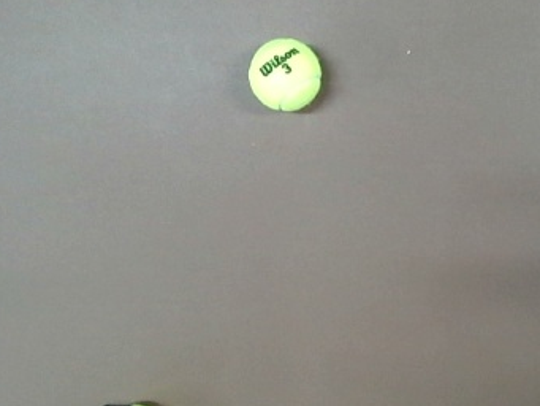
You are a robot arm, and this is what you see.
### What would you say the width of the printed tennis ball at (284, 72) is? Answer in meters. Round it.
0.07

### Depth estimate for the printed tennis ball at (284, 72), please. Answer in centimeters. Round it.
57

